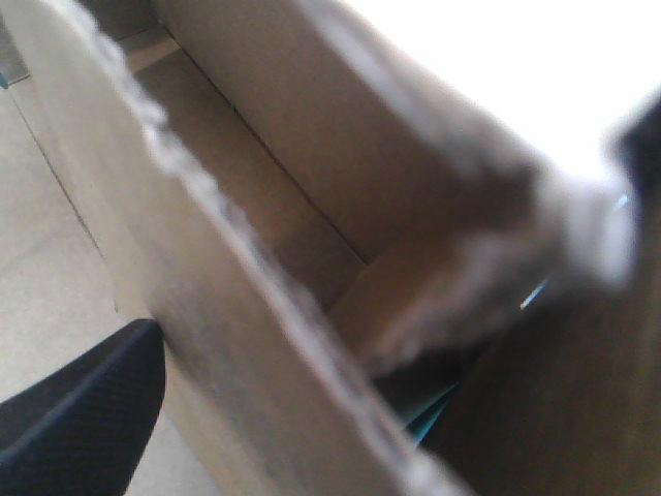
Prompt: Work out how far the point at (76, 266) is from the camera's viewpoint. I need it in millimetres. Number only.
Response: 248

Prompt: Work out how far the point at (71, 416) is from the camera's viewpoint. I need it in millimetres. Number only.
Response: 82

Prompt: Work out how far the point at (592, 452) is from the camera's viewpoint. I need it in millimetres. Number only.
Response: 85

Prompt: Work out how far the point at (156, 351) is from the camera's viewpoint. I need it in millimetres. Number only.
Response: 115

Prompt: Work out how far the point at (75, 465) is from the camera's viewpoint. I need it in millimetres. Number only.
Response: 83

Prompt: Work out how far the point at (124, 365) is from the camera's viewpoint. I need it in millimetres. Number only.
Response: 100

